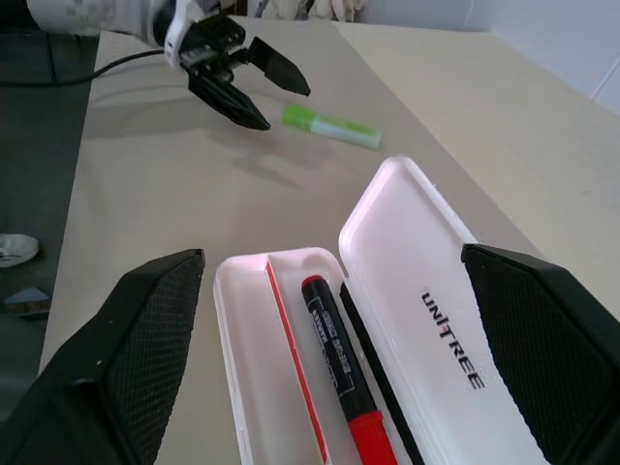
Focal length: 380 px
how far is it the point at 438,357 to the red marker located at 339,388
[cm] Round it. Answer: Roughly 6 cm.
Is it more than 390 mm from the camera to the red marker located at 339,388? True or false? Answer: False.
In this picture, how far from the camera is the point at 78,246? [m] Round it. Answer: Roughly 0.28 m.
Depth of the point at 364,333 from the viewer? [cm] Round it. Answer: Roughly 25 cm.
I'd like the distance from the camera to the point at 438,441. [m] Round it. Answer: Roughly 0.20 m.
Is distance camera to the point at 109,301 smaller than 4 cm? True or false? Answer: False.
